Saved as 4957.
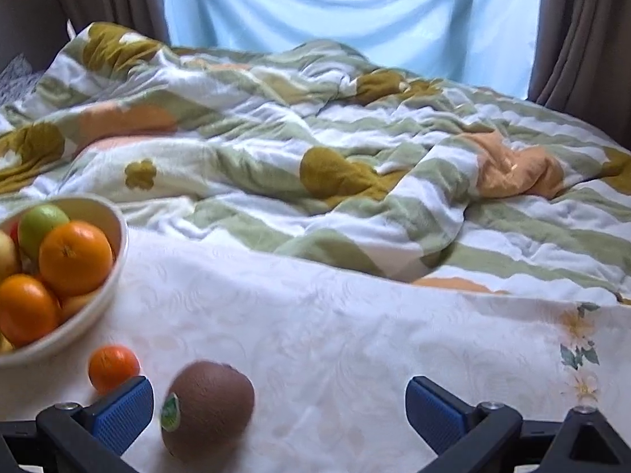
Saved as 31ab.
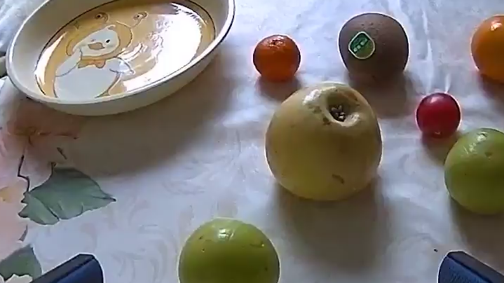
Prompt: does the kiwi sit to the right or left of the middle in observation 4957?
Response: left

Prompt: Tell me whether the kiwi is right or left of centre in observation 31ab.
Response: right

